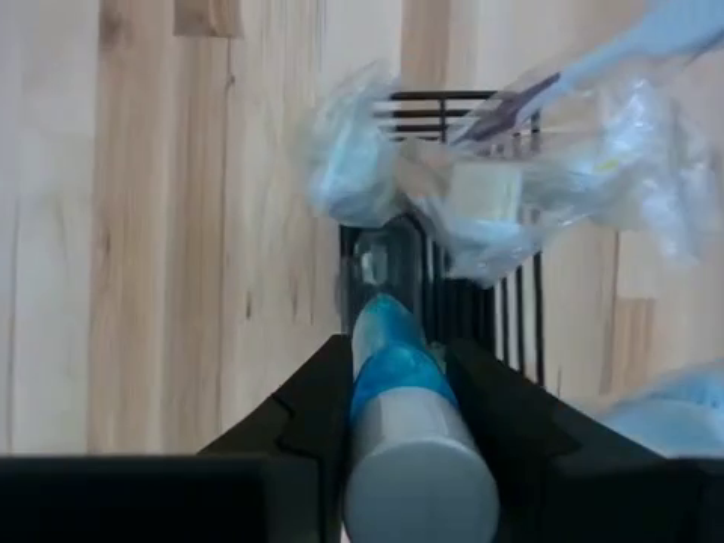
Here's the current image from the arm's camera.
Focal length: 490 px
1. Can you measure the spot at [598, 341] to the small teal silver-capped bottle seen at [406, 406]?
About 24.9 cm, straight-line.
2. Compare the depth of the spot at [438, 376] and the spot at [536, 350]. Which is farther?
The spot at [536, 350] is the more distant one.
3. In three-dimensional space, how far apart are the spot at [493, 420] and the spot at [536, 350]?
I get 22.8 cm.
